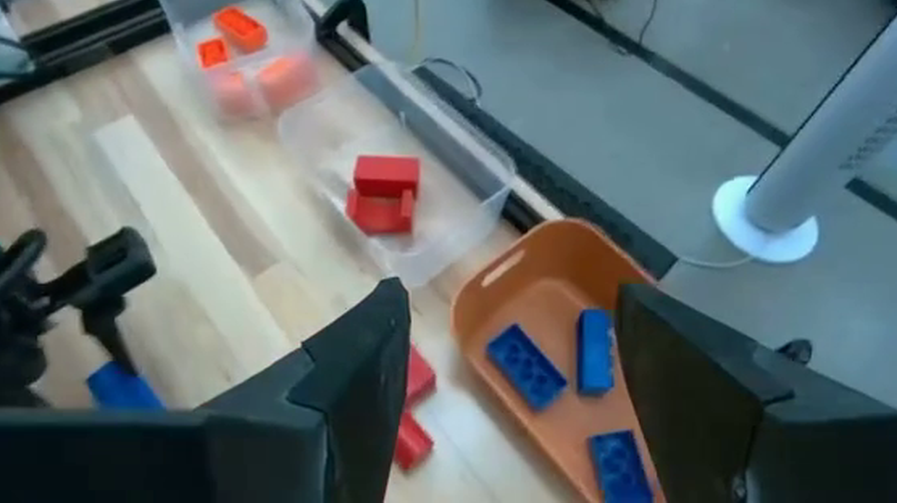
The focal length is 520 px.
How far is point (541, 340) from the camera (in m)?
0.445
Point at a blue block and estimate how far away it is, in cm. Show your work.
Pixel: (534, 376)
Edge pixels: (499, 336), (554, 399)
Size in pixels = sqrt((554 - 499)^2 + (399 - 336)^2) = 84 px
True size: about 6.4 cm
Distance = focal length * true size / size in pixels = 520 * 6.4 / 84 = 39.6 cm
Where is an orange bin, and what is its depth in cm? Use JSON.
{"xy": [555, 276], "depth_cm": 46.8}
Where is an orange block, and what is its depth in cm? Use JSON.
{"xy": [244, 29], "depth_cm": 62.1}
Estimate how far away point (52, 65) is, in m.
0.599
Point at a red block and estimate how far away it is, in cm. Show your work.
Pixel: (388, 174)
Edge pixels: (354, 177), (418, 177)
Size in pixels = 418 - 354 = 64 px
True size: about 6.1 cm
Distance = focal length * true size / size in pixels = 520 * 6.1 / 64 = 49.6 cm
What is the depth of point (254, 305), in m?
0.462
